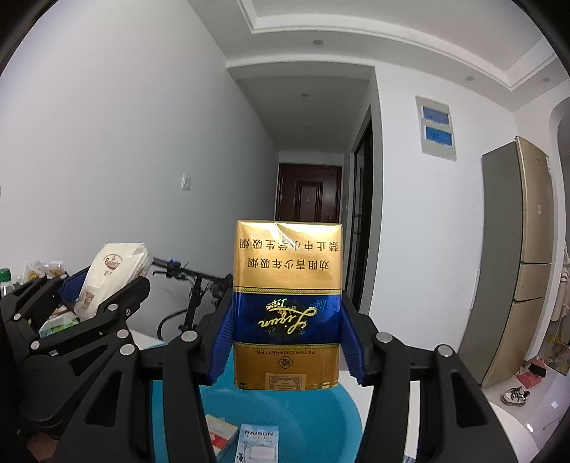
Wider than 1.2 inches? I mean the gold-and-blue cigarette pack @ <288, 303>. Yes.
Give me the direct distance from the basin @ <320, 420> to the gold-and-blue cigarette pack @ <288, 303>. ~10.6 inches.
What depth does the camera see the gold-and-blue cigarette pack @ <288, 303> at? ~3.7 inches.
